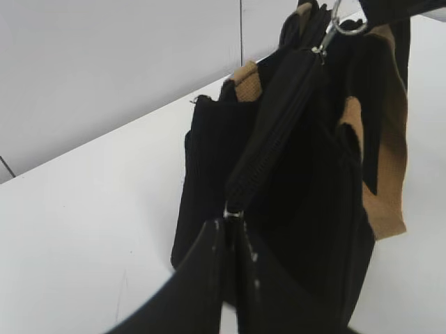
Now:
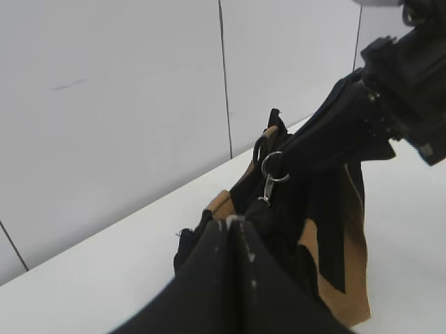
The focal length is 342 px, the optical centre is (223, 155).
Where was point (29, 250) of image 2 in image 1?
[15, 157]
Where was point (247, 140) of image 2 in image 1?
[257, 49]
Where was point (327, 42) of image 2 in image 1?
out of view
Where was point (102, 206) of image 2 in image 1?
[95, 111]
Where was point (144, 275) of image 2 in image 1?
[144, 186]
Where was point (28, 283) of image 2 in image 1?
[15, 191]
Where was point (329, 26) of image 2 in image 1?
out of view
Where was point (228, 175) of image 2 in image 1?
hidden
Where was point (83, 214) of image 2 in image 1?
[73, 119]
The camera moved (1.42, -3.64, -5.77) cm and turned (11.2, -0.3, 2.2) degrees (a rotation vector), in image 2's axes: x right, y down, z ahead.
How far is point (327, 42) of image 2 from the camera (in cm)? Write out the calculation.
In image 1: out of view, so can't triangulate
Estimated depth ≈ 68.6 cm
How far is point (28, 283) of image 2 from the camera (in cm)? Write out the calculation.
In image 1: (15, 191)
Lens distortion: small
Corrected for the turn = (15, 191) rotated by (-11.2, 0.3, -2.2) degrees = (11, 269)
Disparity in x = 11 - 28 = -17 px
Pixels from centre = 11 - 223 = -212 px
Depth = (focal length * move right - pixels from centre * move ahead) / disparity = (342 * 1.42 - (-212) * (-5.77)) / (-17) = (485.64 - 1223.24) / (-17) = -737.6 / (-17) = 43.4 cm
